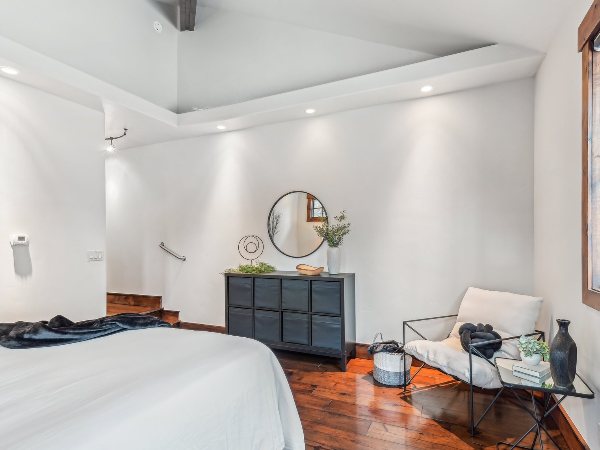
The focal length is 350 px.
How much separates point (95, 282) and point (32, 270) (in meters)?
0.55

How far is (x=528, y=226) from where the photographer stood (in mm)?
2838

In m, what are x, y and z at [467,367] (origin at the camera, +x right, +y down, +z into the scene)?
(1.05, 0.89, 2.13)

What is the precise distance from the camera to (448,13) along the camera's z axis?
2569mm

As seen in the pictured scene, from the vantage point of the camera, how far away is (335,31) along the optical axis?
3453 mm

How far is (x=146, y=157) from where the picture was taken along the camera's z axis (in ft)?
15.5

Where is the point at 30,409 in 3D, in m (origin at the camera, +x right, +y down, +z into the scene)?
(-0.80, 0.55, 1.06)

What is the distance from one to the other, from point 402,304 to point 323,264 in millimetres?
882

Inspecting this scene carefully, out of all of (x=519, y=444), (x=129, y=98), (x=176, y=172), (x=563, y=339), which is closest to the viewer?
(x=563, y=339)

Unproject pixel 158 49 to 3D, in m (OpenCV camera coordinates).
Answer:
(-1.56, -1.94, 4.03)

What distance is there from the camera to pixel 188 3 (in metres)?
3.62

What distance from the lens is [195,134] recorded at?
172 inches

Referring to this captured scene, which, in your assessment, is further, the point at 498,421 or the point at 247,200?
the point at 247,200

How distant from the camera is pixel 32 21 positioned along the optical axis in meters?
2.88

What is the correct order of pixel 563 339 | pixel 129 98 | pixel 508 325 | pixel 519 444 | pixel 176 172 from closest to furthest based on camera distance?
pixel 563 339 < pixel 519 444 < pixel 508 325 < pixel 129 98 < pixel 176 172

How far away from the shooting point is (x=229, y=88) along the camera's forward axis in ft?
13.3

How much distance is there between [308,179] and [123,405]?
9.72 feet

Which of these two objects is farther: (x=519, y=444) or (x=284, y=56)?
(x=284, y=56)

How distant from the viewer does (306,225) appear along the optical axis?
372 cm

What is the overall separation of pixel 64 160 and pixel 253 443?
3035mm

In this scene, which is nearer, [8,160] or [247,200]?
[8,160]

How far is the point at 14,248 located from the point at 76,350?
5.74 feet

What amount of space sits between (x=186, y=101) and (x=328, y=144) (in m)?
1.84
